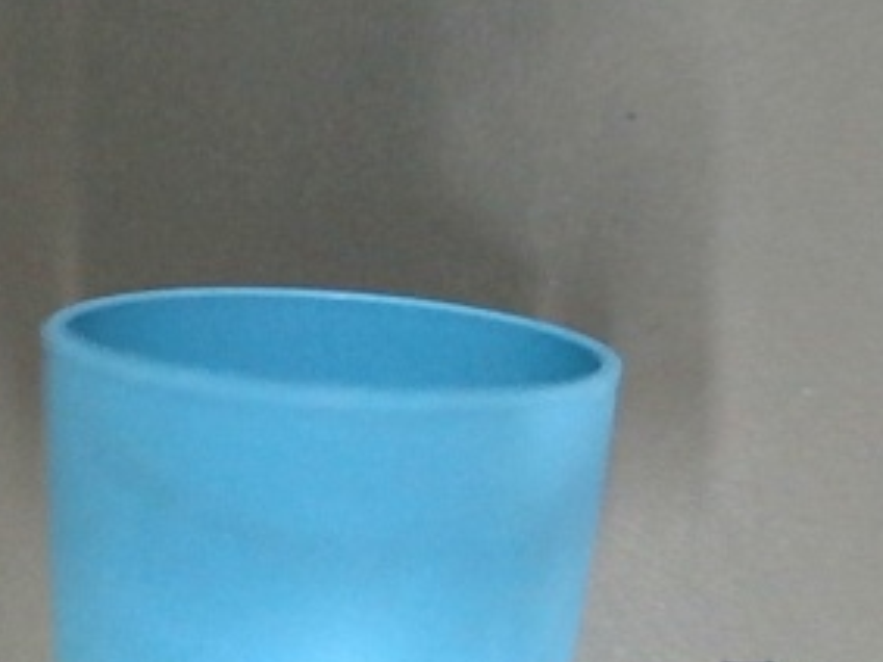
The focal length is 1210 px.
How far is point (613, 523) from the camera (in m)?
0.216
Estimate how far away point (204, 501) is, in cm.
14.7
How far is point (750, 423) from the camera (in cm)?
21.7
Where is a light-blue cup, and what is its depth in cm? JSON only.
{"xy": [326, 494], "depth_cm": 14.6}
